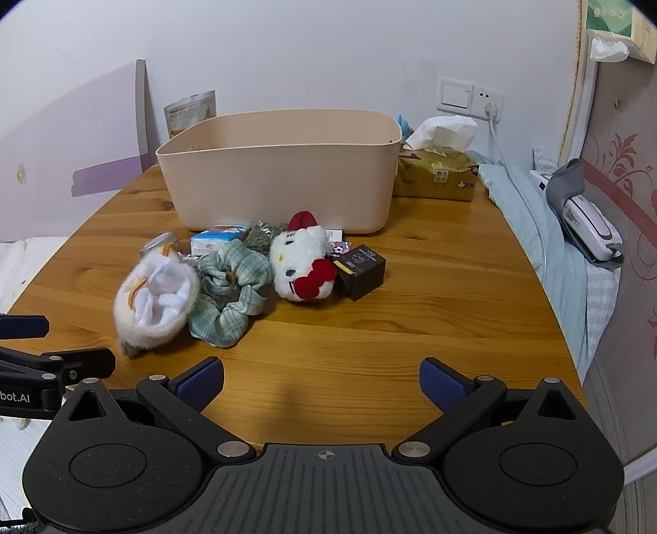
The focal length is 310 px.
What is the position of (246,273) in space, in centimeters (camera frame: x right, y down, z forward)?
(-6.6, -1.3, 24.6)

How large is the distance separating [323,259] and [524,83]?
2.450 feet

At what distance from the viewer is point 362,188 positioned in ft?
0.998

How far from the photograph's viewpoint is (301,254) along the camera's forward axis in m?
0.256

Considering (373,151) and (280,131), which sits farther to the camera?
(280,131)

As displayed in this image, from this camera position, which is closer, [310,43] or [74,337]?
[74,337]

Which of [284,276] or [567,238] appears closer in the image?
[284,276]

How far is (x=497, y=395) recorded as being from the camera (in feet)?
0.250

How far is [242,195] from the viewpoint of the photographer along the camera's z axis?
31.7cm

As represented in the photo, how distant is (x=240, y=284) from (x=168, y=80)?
0.763m

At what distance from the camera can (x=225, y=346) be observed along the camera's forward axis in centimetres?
24.4

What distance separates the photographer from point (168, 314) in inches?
8.82

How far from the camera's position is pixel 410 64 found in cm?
55.5

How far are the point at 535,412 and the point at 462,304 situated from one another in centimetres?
23.1

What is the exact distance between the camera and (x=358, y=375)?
0.229 metres

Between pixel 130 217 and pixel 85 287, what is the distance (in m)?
0.172

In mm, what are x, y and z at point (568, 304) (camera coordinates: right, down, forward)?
(432, 26, 421)

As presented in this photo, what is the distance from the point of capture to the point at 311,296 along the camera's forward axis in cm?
25.1

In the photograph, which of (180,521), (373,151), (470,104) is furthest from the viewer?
(470,104)

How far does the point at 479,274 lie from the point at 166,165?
1.224 ft

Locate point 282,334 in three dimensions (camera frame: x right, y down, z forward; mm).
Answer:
(-37, 38, 259)

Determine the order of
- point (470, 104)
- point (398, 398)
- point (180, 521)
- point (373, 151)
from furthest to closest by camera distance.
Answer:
point (470, 104) → point (373, 151) → point (398, 398) → point (180, 521)

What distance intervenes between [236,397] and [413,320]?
16.4cm
